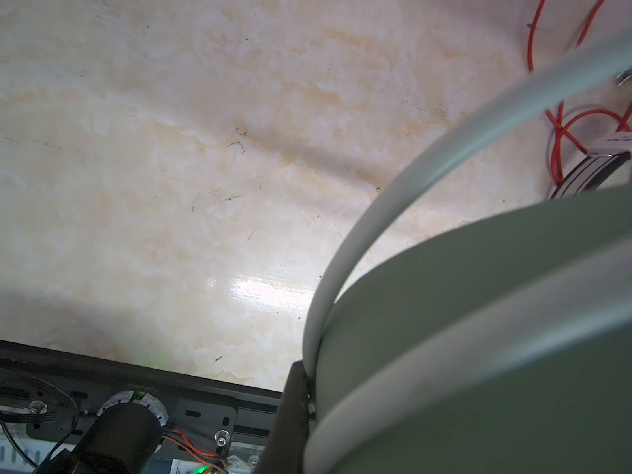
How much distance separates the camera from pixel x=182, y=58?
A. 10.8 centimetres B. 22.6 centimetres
B. 22.6 centimetres
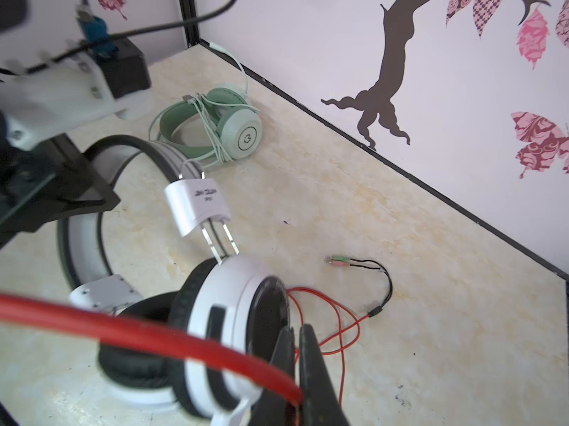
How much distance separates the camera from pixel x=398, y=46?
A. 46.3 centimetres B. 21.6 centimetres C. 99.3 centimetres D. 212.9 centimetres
A. 46.3 centimetres
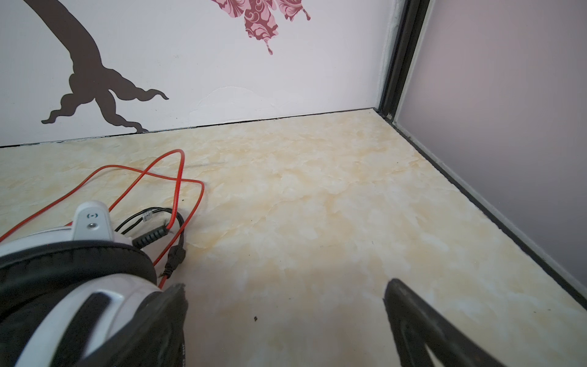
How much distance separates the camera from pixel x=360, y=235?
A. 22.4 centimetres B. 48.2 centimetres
A. 22.4 centimetres
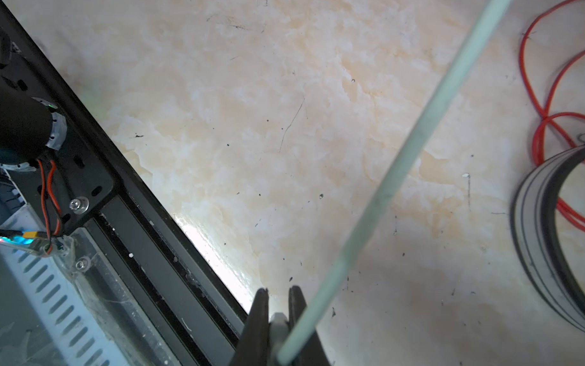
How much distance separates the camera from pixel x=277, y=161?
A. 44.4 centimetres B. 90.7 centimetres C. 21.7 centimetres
C. 21.7 centimetres
